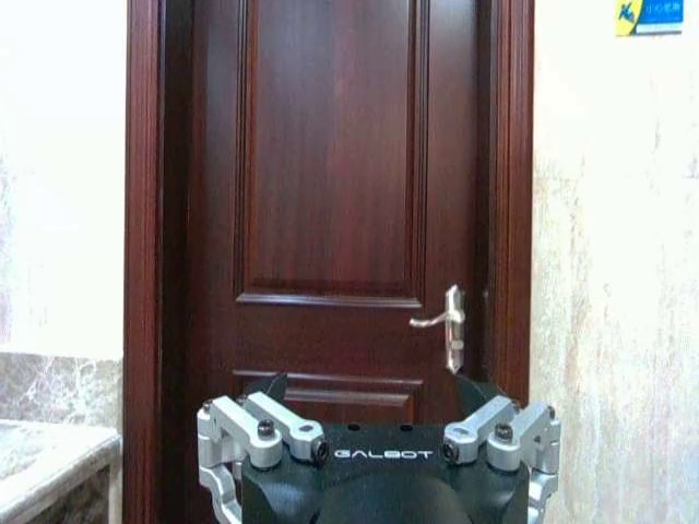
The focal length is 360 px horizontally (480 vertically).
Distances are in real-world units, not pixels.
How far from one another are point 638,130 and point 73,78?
3.816ft

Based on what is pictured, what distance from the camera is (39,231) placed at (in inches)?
29.87

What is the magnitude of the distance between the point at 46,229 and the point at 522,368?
39.66 inches

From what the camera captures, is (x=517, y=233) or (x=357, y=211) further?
(x=357, y=211)

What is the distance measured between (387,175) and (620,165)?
455 millimetres

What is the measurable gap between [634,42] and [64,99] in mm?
1170

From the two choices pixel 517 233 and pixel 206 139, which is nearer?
pixel 517 233

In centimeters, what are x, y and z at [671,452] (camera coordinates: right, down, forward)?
(59.2, 26.1, 66.9)

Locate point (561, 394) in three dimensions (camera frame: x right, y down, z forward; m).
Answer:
(0.396, 0.183, 0.683)

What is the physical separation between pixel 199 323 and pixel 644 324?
0.927 metres

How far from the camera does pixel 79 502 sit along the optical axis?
2.131 ft

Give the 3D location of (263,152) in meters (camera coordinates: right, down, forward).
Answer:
(-0.214, -0.201, 0.821)

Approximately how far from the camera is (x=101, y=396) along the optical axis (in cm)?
72.6

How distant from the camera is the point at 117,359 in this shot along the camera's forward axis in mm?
728

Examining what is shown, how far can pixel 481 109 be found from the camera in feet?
2.507

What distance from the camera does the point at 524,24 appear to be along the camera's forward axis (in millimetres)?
679

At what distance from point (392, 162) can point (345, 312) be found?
27.7cm

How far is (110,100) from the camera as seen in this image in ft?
2.487

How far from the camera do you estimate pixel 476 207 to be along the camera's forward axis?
78.0 centimetres

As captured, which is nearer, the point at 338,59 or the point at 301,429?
the point at 301,429

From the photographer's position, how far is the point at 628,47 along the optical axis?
679mm
